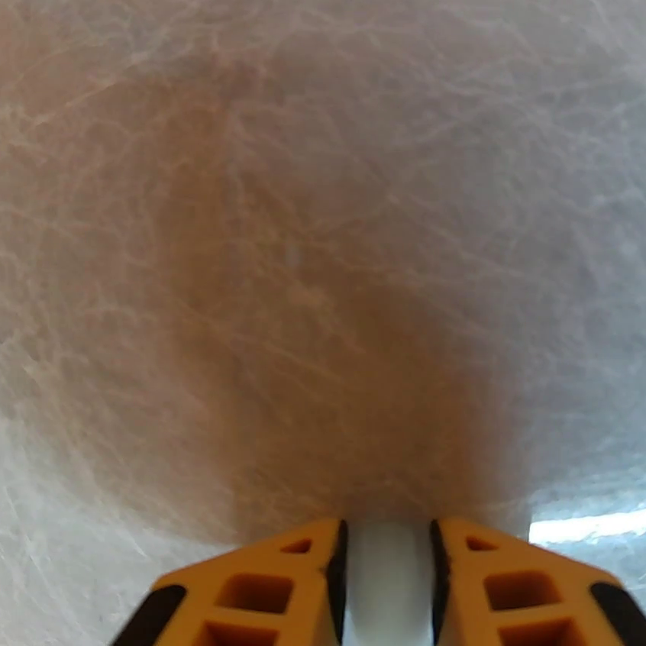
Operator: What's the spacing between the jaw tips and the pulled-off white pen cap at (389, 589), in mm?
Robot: 23
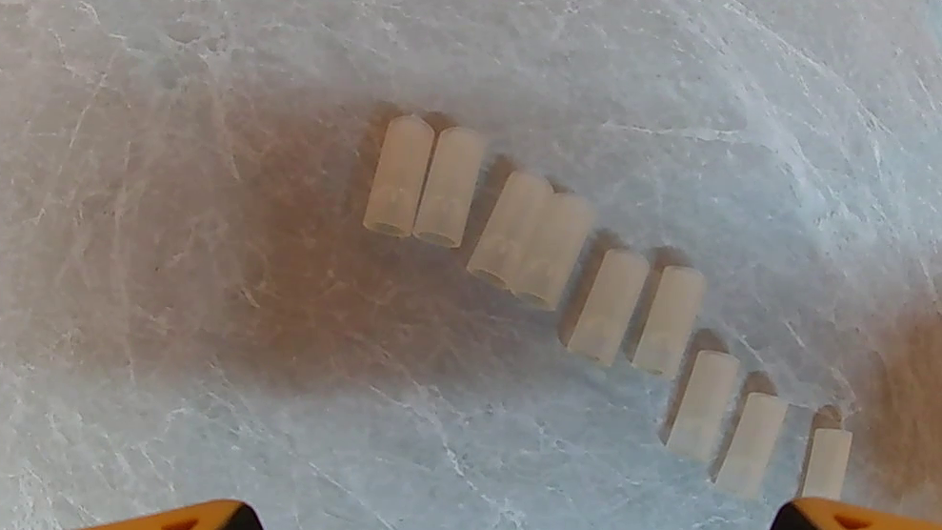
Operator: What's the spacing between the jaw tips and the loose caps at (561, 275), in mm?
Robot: 118
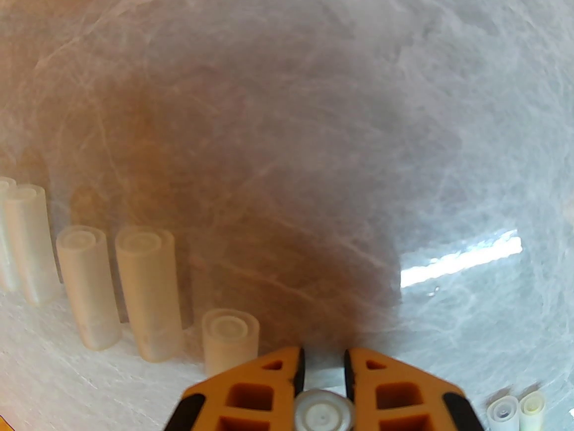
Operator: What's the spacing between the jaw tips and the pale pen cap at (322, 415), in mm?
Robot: 33
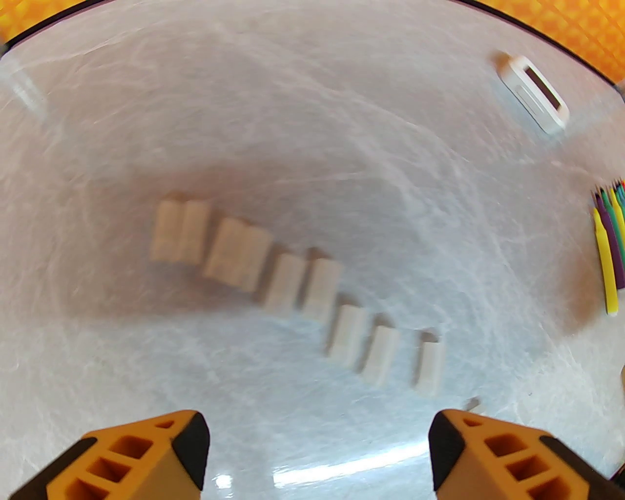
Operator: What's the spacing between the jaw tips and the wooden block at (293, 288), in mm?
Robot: 107
